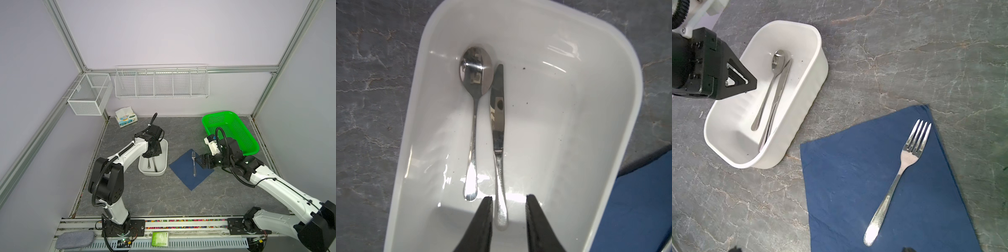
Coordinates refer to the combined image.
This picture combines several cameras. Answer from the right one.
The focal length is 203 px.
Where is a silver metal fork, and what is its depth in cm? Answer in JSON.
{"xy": [896, 180], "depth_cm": 26.6}
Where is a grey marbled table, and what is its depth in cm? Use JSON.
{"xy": [934, 49], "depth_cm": 30.2}
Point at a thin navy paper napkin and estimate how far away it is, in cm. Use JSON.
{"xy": [847, 214], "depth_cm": 28.0}
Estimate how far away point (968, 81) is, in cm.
27.0
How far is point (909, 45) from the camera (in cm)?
32.1
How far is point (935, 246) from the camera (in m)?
0.23
